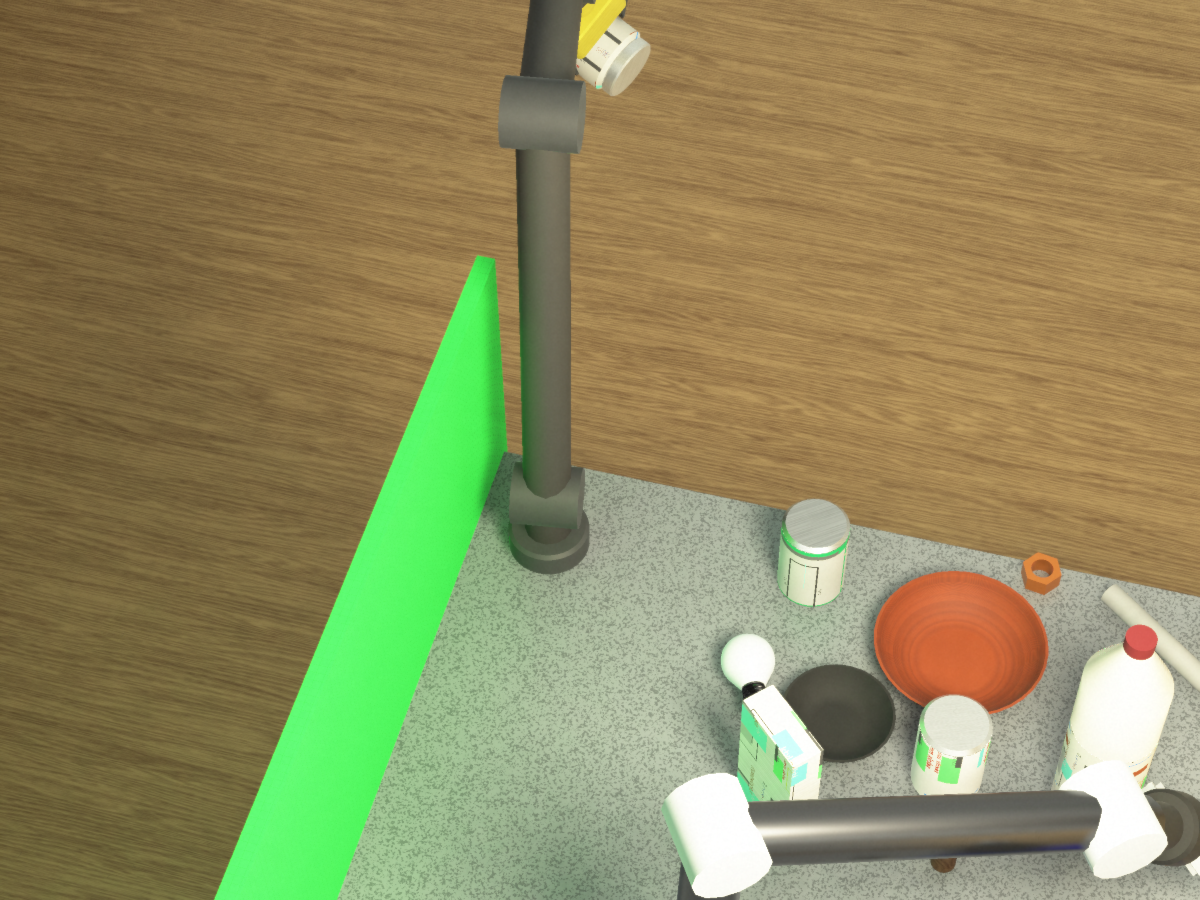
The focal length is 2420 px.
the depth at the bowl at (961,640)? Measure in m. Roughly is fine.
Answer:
About 2.6 m.
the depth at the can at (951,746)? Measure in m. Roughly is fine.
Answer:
About 2.4 m.
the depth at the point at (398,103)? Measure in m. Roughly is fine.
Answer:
About 4.4 m.
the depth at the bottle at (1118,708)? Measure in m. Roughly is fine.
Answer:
About 2.3 m.
